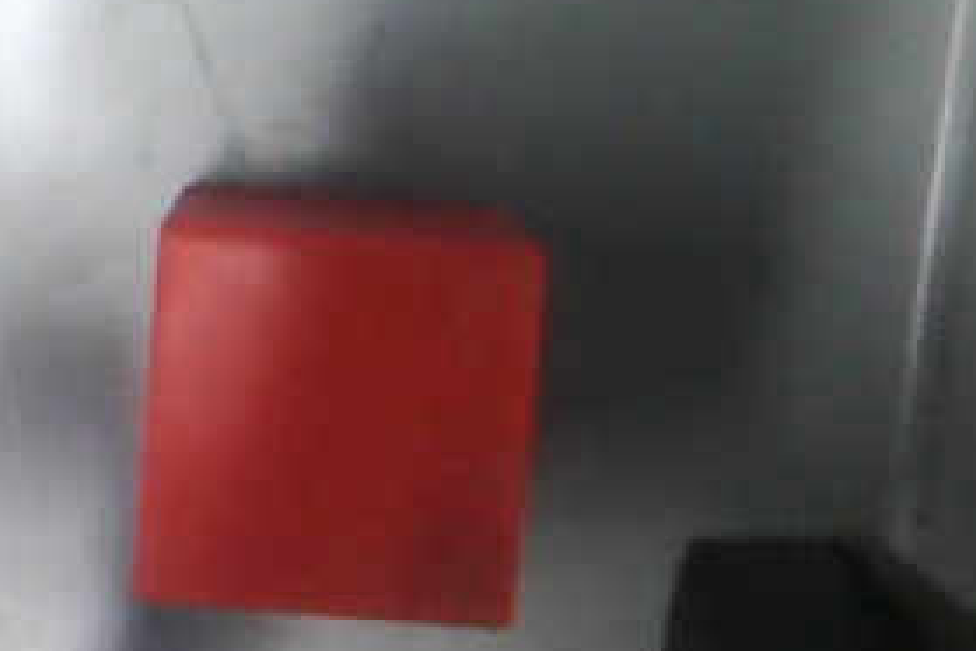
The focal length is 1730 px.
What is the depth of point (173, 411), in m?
0.154
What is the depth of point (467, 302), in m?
0.152
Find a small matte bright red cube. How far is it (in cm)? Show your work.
Position in the image: (337, 432)
Edges: (147, 392), (534, 422)
Apparent size = √((534 − 147)² + (422 − 392)²) = 388 px
Actual size ≈ 3.4 cm
Distance = focal length × actual size / apparent size = 1730 × 3.4 / 388 = 15.2 cm
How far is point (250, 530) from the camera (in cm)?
15.5
